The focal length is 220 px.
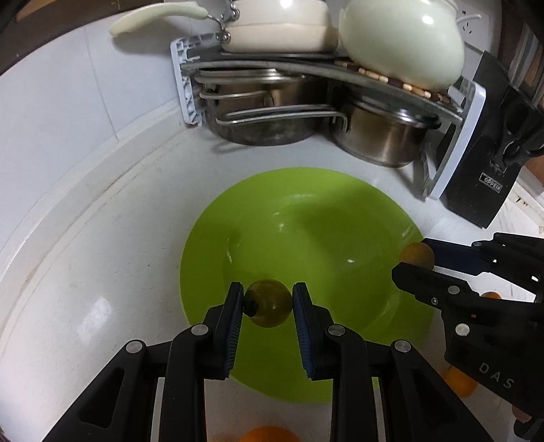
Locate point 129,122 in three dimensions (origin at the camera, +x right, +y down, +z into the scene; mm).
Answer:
(-214, -153, 263)

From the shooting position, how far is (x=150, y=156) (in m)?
0.303

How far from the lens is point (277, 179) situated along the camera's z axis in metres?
0.231

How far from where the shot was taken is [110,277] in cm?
17.2

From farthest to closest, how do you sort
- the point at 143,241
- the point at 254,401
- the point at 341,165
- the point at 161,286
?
the point at 341,165 > the point at 143,241 > the point at 161,286 > the point at 254,401

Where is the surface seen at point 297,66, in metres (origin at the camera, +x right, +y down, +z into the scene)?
(0.028, -0.167, 0.197)

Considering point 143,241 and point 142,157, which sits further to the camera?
point 142,157

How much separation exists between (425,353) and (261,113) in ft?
0.955

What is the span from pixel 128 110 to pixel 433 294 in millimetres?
395

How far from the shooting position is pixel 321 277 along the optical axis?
174mm

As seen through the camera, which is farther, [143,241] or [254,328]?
[143,241]

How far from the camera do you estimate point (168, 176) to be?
269mm

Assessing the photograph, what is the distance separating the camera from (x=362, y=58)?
171 mm

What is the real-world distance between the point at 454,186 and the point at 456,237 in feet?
0.231

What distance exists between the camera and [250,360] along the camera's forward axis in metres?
0.122

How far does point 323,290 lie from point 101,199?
30.6 cm

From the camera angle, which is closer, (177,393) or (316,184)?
(177,393)

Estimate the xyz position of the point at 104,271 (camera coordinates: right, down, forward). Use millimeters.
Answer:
(-172, 50, 176)

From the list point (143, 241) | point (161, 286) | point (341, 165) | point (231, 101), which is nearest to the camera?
point (161, 286)

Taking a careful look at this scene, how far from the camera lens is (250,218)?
208 mm

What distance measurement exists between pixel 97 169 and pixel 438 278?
0.374m

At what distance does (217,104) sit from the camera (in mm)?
264

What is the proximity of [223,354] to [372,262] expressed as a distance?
0.517 ft
